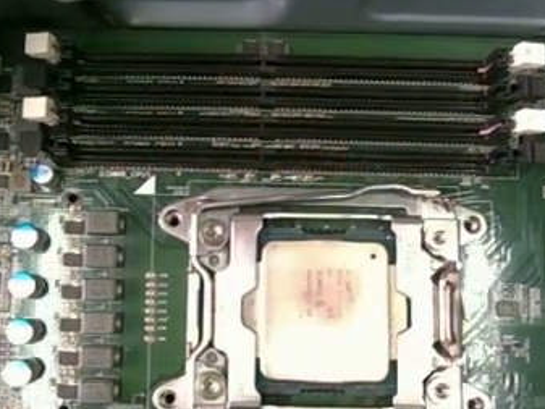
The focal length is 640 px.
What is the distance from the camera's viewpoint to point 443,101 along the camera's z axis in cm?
20.9

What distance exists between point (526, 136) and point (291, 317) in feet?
0.289

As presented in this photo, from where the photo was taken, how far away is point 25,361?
18.3 cm

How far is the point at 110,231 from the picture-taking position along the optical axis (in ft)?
0.628

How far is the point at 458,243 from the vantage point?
203 millimetres

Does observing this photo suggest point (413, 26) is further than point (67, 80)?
Yes

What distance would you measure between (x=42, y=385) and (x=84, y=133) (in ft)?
0.262

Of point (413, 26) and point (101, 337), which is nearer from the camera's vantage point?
point (101, 337)

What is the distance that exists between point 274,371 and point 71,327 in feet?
0.208

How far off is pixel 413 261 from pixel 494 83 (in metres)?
0.062

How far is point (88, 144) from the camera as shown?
20.0 centimetres

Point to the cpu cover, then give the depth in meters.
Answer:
[227,304], 0.191 meters

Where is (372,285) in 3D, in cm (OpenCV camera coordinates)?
(3.0, 2.5, 19.4)

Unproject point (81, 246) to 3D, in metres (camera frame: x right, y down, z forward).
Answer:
(-0.060, 0.013, 0.197)

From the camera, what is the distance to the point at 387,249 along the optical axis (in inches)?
7.84

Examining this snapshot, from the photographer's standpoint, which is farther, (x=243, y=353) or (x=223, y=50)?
(x=223, y=50)

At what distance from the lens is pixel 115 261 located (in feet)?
0.626

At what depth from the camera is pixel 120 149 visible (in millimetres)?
199
